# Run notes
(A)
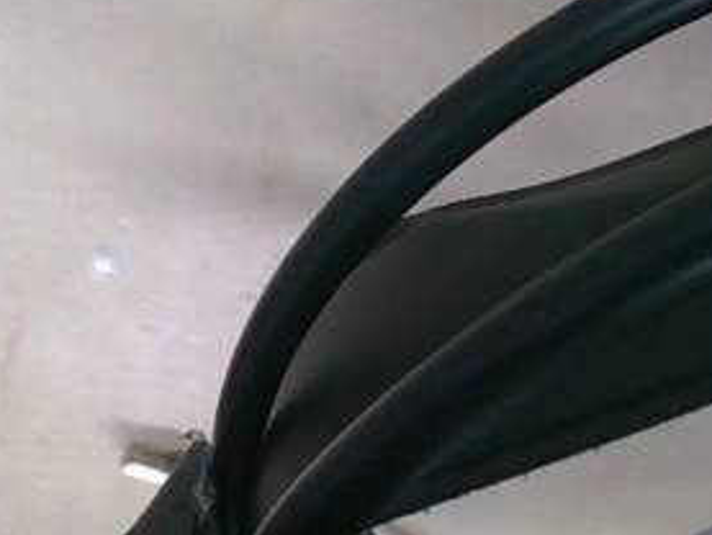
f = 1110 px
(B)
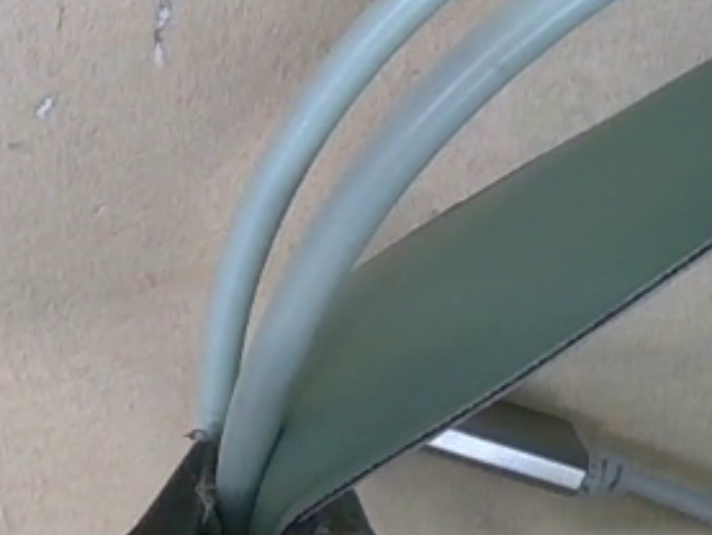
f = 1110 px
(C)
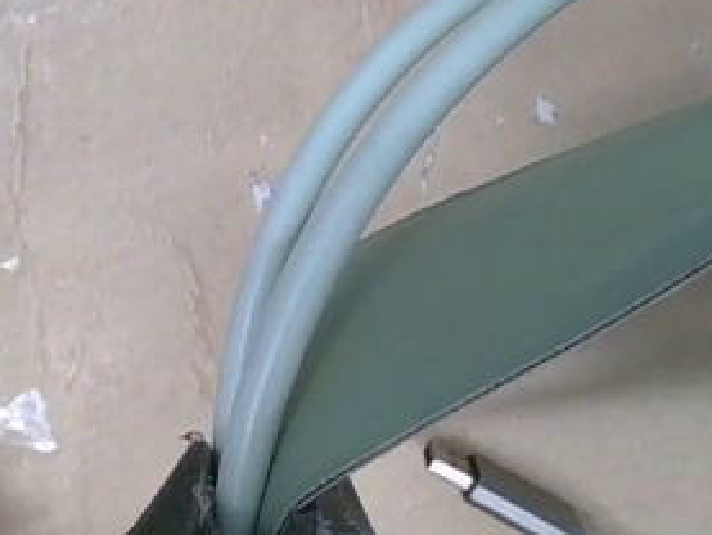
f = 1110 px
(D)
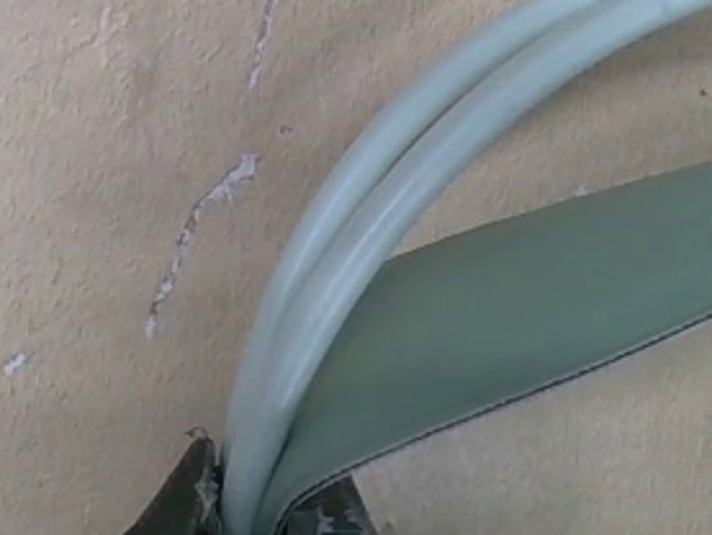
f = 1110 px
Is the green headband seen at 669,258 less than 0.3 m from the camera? yes
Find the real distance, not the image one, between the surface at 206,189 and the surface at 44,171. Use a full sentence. From the surface at 206,189 to the surface at 44,171 it is 0.023 m.
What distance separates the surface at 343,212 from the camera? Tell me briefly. The surface at 343,212 is at a depth of 0.151 m.
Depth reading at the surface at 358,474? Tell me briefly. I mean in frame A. The depth of the surface at 358,474 is 0.097 m.
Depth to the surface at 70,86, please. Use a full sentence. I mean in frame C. The camera's distance to the surface at 70,86 comes out to 0.261 m.
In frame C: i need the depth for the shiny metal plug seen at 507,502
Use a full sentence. The shiny metal plug seen at 507,502 appears at a camera distance of 0.285 m.
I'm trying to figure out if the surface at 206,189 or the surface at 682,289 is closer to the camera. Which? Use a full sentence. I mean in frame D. Of the surface at 206,189 and the surface at 682,289, nearest the camera position is the surface at 682,289.
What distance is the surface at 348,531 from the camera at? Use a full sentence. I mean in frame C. The range from the camera to the surface at 348,531 is 0.116 m.
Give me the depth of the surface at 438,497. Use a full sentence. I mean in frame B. From the look of it, the surface at 438,497 is 0.205 m from the camera.
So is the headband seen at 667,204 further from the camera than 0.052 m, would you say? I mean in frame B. yes
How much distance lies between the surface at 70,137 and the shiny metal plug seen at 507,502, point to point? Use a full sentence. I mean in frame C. The 3D distance between the surface at 70,137 and the shiny metal plug seen at 507,502 comes to 0.143 m.
